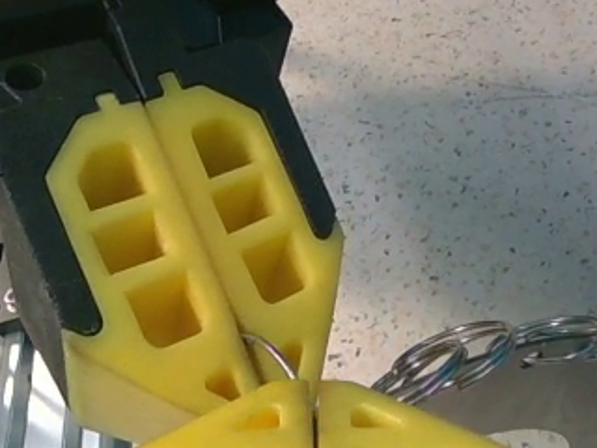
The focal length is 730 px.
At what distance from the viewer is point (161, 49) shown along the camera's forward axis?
126 millimetres

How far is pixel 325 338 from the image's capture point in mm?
125

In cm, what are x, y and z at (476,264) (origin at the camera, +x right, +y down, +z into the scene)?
(7.6, 1.7, 31.2)

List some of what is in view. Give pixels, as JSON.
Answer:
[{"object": "keyring", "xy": [558, 404]}]

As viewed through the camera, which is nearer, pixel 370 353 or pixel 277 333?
pixel 277 333

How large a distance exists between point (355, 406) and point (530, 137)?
28.1 cm

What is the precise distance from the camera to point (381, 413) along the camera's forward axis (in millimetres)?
83

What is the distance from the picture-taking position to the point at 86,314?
110mm

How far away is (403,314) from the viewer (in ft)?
1.019

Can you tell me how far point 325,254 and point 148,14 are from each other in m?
0.053

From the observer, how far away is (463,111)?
361 mm

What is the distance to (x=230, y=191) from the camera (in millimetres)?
125

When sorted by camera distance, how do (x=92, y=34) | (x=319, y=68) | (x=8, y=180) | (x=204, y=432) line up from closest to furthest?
(x=204, y=432) < (x=8, y=180) < (x=92, y=34) < (x=319, y=68)

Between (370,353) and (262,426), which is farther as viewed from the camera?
(370,353)

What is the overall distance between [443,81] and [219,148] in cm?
27.0

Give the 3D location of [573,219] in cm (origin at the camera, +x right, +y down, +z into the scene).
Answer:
(11.7, -0.2, 30.9)

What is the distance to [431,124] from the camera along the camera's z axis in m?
0.363
